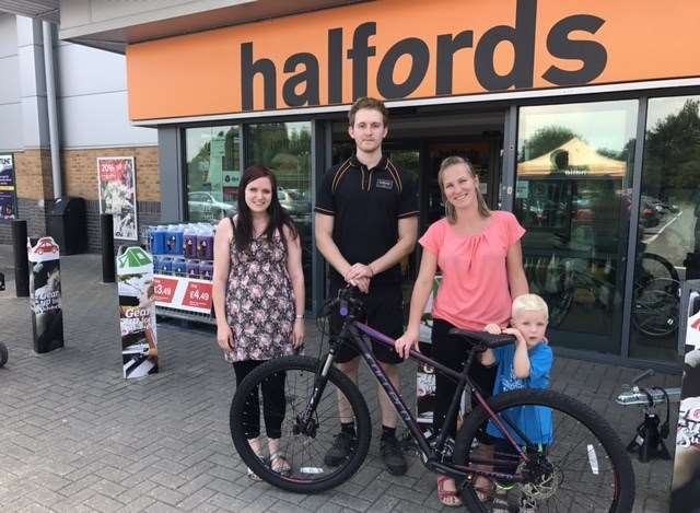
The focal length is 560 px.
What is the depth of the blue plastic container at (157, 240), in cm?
643.8
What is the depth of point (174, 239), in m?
6.320
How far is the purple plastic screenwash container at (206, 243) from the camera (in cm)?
605.5
